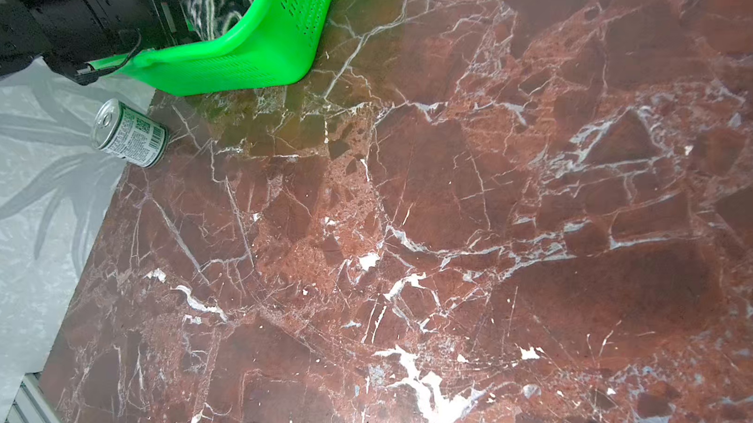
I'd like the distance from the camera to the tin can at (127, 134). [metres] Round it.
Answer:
approximately 0.45 m
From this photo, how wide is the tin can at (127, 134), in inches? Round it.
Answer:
approximately 3 in
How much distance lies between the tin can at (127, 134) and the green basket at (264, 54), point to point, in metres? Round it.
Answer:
approximately 0.28 m
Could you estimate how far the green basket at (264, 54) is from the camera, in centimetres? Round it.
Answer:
approximately 34 cm
